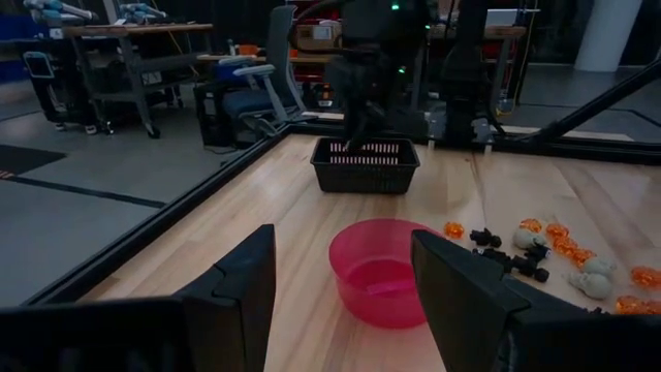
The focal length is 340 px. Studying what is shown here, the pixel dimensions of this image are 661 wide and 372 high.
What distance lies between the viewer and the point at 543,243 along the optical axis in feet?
1.245

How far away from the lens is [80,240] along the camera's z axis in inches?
67.84

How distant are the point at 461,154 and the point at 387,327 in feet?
1.481

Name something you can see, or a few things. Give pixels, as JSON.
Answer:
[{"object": "basket", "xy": [366, 164]}]

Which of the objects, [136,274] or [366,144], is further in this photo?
[366,144]

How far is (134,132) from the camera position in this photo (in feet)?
10.973

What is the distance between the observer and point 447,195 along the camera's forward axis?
1.648 ft

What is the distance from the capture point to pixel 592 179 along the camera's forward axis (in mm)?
549

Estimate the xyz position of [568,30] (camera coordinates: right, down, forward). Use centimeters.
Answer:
(294.1, -197.9, 412.8)

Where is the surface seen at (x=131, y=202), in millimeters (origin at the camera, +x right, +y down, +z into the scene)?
(-1265, 81, 2089)

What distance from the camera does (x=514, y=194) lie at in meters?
0.504

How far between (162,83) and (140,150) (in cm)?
91.9

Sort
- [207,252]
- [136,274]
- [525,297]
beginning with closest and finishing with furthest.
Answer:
1. [525,297]
2. [136,274]
3. [207,252]

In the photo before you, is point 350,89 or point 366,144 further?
point 366,144

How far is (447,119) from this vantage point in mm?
648

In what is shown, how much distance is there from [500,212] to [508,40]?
2153mm

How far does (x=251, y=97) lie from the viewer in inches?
94.03

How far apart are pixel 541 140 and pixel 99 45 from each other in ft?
13.367
